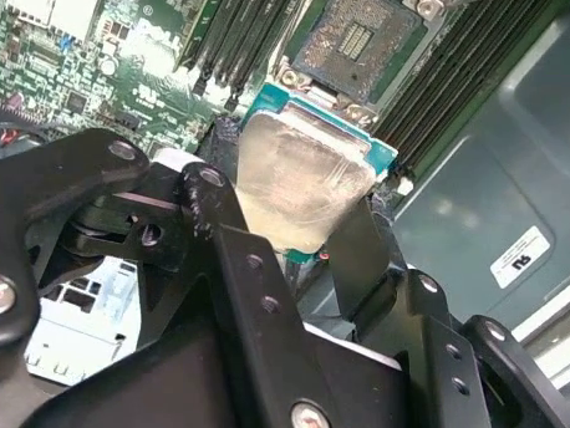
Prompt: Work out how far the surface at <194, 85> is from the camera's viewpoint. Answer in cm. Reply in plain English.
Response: From where the picture was taken, the surface at <194, 85> is about 28.2 centimetres away.

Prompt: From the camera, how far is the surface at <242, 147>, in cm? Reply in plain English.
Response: From the lens, the surface at <242, 147> is about 13.8 centimetres away.

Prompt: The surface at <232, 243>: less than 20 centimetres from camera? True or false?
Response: true

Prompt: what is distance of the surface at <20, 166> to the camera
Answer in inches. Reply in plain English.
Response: Seen from the camera, the surface at <20, 166> lies at a depth of 3.2 inches.

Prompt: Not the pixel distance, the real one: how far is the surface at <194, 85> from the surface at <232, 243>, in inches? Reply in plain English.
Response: Taking depth into account, the surface at <194, 85> and the surface at <232, 243> are 8.4 inches apart.

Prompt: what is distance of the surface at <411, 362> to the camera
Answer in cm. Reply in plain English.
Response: The distance between the lens and the surface at <411, 362> is 9.4 centimetres.

